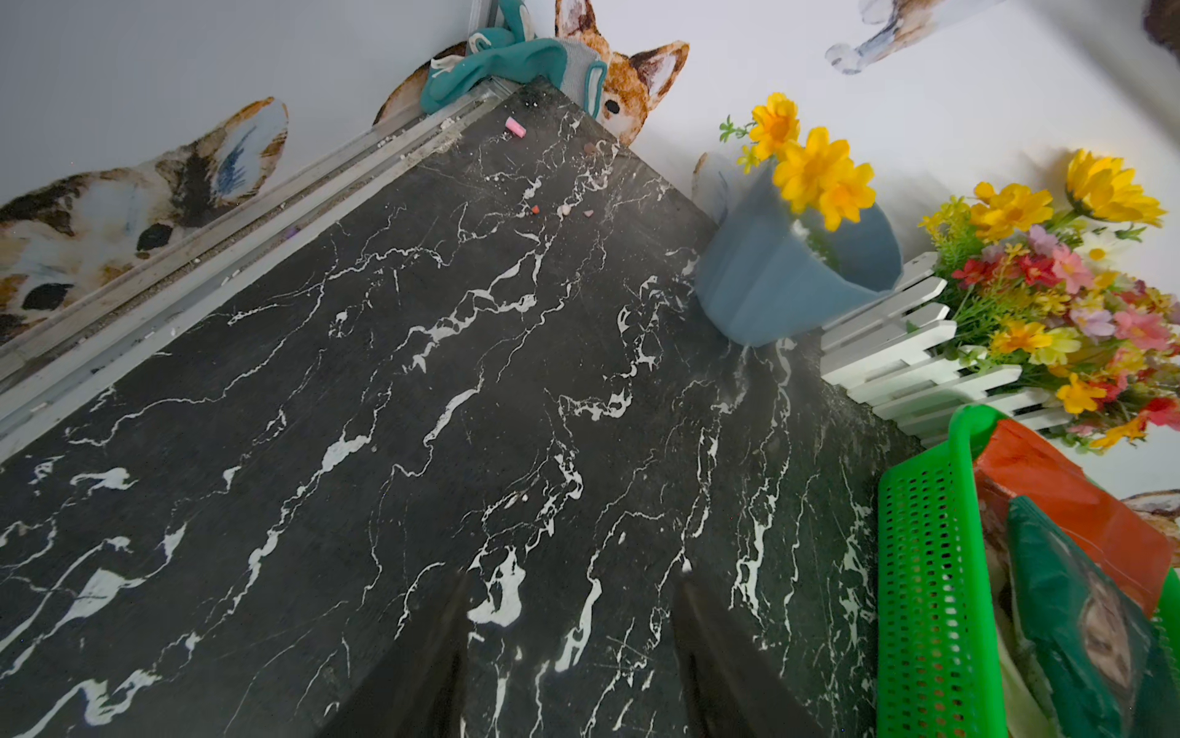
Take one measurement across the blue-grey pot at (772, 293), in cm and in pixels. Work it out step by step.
Real size: about 12.0 cm
Edges: (725, 220), (856, 307)
Size in the image = sqrt((856 - 725)^2 + (307 - 220)^2) = 157 px
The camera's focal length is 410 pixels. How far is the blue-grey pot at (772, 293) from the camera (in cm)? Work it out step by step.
Depth = focal length * real size / size in the image = 410 * 12.0 / 157 = 31.3 cm
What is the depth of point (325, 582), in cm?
21.9
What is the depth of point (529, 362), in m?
0.315
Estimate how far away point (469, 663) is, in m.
0.228
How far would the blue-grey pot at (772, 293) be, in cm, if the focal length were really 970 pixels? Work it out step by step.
Depth = focal length * real size / size in the image = 970 * 12.0 / 157 = 74.1 cm
